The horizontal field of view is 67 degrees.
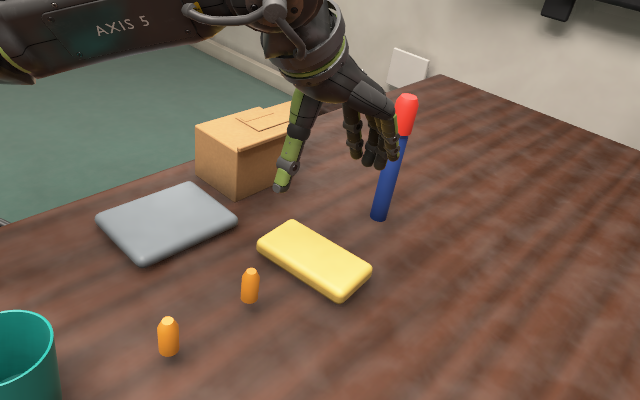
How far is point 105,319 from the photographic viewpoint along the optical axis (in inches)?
18.65

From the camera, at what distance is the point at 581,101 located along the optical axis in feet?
6.292

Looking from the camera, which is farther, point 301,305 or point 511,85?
point 511,85

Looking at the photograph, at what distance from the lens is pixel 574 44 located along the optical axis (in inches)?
73.40

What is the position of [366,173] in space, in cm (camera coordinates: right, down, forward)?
(7.5, -4.3, 77.9)

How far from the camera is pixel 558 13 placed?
5.765 feet

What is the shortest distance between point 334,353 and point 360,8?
226.6 centimetres

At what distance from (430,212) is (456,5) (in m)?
1.706

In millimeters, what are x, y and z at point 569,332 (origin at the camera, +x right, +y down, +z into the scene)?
(284, 151, 549)

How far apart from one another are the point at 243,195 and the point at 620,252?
0.547m

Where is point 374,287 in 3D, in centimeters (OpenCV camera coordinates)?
(6.4, 10.2, 56.4)

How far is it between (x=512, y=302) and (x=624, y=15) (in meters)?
1.638

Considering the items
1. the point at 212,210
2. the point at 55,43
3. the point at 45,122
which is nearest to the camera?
the point at 55,43

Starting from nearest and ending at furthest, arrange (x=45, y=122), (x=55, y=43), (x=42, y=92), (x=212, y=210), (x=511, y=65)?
(x=55, y=43) → (x=212, y=210) → (x=511, y=65) → (x=45, y=122) → (x=42, y=92)

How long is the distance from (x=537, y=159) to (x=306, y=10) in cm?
73.1

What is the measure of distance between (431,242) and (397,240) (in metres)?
0.048

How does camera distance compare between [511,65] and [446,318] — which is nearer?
[446,318]

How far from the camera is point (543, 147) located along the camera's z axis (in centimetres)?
96.3

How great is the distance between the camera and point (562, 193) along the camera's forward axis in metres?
0.817

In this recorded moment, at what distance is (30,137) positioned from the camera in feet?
6.902

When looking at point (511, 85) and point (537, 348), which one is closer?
point (537, 348)

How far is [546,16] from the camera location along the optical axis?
178.9cm

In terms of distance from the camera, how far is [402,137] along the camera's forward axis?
1.974 feet
